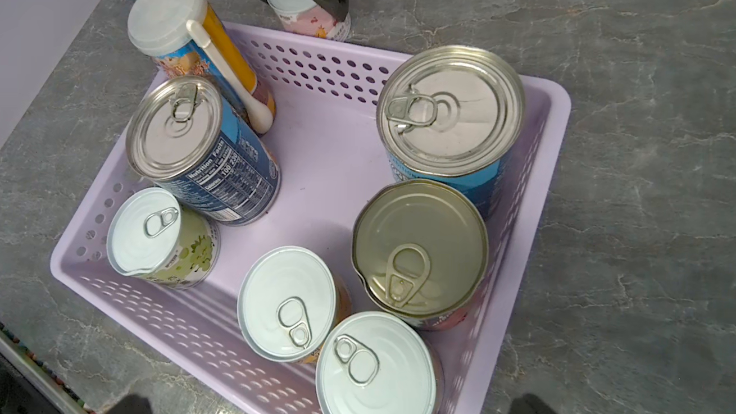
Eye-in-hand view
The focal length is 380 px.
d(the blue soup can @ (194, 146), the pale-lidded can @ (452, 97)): 0.179 m
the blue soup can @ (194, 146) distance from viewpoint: 0.274 m
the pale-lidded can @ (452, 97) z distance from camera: 0.227 m
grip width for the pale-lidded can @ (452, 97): 0.081 m
